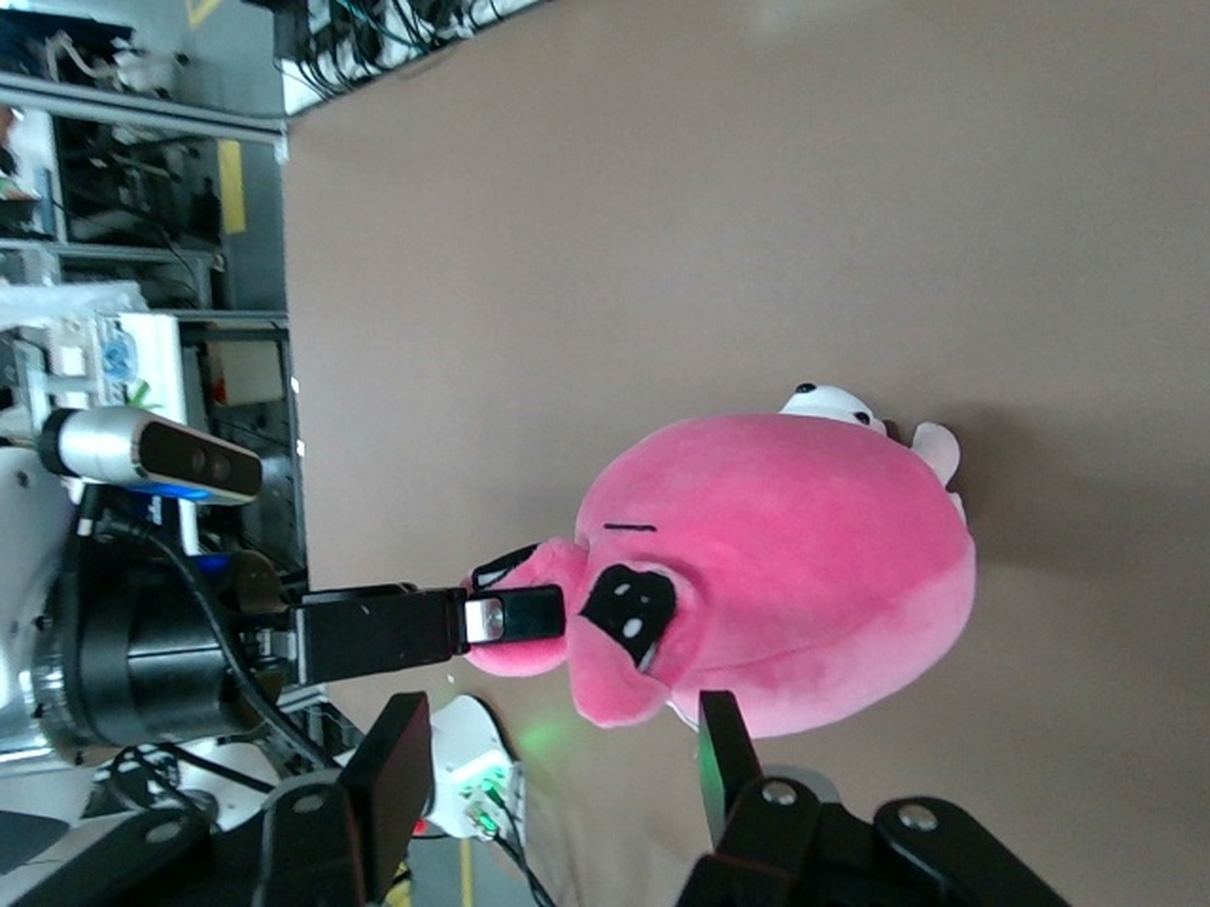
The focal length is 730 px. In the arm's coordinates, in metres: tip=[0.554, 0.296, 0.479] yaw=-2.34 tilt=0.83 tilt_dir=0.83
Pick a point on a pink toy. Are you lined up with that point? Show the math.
Pink toy: at (779, 558)
Going straight down, the gripper lands at: (891, 572)
Gap right in the image ≈ -0.025 m
Gap up in the image ≈ 0.008 m
Image right, in the arm's axes = (cos(yaw), sin(yaw)) = (cos(-2.34), sin(-2.34)) = (-0.696, -0.718)
Image up, in the arm's axes = (-sin(yaw), cos(yaw)) = (0.718, -0.696)
Move = gap right · image right + gap up · image up = -0.025 · (-0.696, -0.718) + 0.008 · (0.718, -0.696) = (0.023, 0.012) m
New position = tip + move = (0.554, 0.296) + (0.023, 0.012) = (0.577, 0.308) m
Length of the move = √(0.023² + 0.012²) = 0.026 m
Lined up (within 0.02 m)? 0.026 ≥ 0.02, so no
